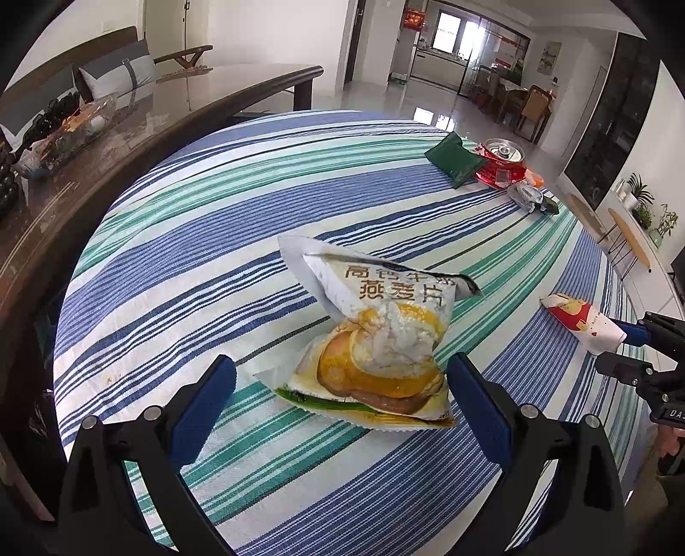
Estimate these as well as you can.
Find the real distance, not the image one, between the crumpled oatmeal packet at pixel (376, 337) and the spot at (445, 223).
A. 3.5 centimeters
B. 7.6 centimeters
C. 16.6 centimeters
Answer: C
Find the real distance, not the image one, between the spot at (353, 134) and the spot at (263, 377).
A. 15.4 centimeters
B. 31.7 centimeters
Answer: B
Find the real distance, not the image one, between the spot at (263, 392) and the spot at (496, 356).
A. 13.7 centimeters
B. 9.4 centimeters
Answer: A
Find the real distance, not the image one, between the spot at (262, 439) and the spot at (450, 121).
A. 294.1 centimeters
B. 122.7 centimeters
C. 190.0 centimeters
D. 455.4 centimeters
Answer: A
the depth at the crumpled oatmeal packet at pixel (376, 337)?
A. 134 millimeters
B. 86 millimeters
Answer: B
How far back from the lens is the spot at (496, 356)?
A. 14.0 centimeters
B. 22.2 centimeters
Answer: A
